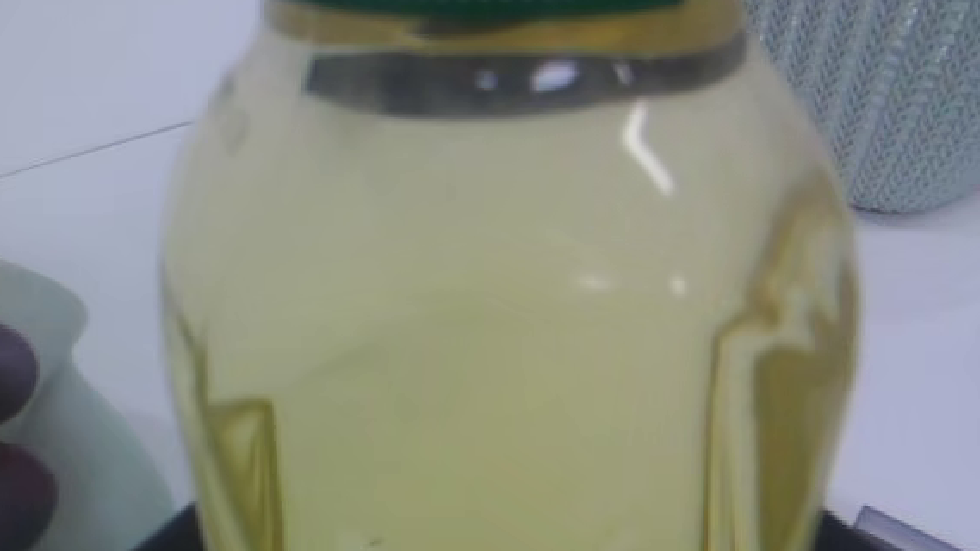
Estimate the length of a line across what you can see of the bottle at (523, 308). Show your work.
Real size ≈ 21.5 cm
Edge pixels: (164, 308), (855, 308)
Size in the image = 855 − 164 = 691 px
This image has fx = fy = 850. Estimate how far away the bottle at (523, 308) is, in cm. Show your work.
Depth = focal length × real size / size in the image = 850 × 21.5 / 691 = 26.4 cm
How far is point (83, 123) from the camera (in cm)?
33.7
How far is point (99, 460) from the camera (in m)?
0.215
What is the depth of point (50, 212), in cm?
29.3
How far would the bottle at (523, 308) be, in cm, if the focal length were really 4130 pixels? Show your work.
Depth = focal length × real size / size in the image = 4130 × 21.5 / 691 = 128.5 cm
